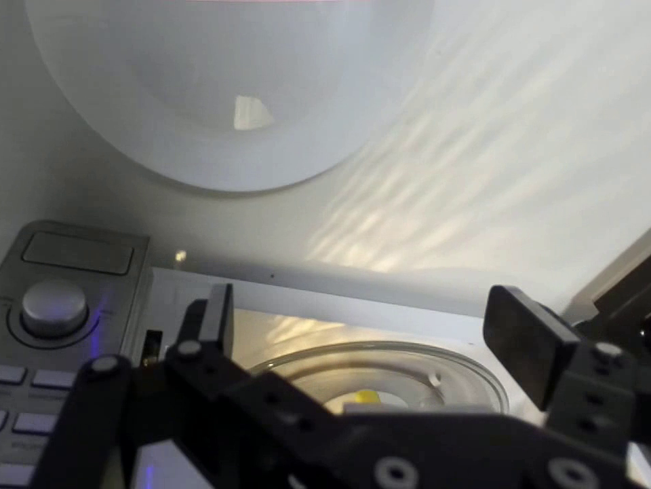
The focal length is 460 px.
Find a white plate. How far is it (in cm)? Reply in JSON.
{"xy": [237, 92], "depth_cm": 25.9}
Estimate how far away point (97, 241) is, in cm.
29.5
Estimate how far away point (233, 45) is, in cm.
24.3
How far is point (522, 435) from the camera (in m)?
0.080
